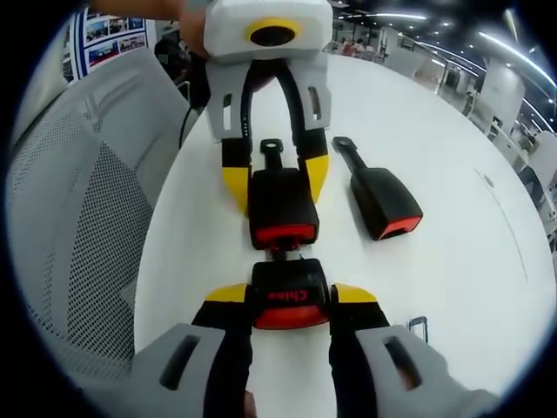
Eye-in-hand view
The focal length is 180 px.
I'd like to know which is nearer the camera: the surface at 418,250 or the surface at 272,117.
surface at 418,250
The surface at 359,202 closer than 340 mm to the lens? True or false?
true
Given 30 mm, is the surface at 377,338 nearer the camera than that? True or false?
false
